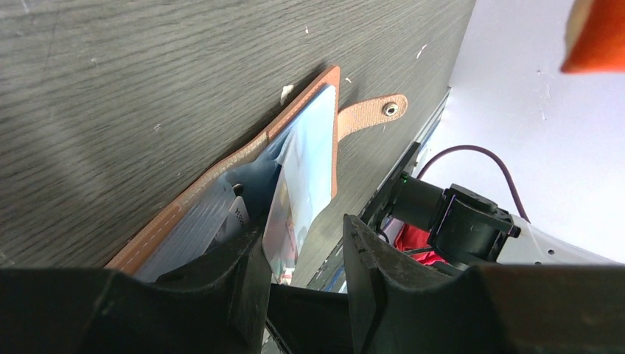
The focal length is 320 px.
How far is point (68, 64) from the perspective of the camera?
2.57 inches

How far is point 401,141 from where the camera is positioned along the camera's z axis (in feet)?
1.34

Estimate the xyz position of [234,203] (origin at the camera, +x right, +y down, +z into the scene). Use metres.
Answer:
(-0.030, 0.010, 0.125)

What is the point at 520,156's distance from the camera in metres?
0.63

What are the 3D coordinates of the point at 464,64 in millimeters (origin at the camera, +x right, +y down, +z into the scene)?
(283, -212, 587)

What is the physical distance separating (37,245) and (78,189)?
0.01 m

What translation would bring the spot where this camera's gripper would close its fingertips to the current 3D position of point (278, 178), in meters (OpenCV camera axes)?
(-0.012, -0.018, -0.013)

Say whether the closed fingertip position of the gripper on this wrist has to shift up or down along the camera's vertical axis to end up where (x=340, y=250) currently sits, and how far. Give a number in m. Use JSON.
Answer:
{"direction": "down", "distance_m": 0.057}

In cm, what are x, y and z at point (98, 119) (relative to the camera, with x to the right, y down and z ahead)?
(-5.0, -1.4, 7.4)

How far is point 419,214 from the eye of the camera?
0.40 meters

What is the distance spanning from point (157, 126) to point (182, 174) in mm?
20

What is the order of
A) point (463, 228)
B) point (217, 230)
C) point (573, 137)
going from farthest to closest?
1. point (573, 137)
2. point (463, 228)
3. point (217, 230)

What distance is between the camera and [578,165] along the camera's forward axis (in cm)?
58.1

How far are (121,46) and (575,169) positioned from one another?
74.2 cm

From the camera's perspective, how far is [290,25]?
12.3cm

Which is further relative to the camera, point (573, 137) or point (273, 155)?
point (573, 137)

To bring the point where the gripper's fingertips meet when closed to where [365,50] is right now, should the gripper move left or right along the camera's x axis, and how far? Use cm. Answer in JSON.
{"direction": "right", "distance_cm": 3.5}

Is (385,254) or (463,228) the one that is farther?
(463,228)

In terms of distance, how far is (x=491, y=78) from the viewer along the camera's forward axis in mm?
578

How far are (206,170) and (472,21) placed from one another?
1.923ft

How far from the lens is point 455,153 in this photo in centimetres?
69.9

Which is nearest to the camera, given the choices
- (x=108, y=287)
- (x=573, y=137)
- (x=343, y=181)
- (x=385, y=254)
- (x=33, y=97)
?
(x=108, y=287)

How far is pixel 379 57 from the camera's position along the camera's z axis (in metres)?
0.22

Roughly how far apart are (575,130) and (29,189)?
71.8cm

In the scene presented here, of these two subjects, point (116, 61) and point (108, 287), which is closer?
point (108, 287)

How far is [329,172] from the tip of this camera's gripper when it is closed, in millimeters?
48

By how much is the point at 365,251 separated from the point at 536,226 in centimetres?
76.8
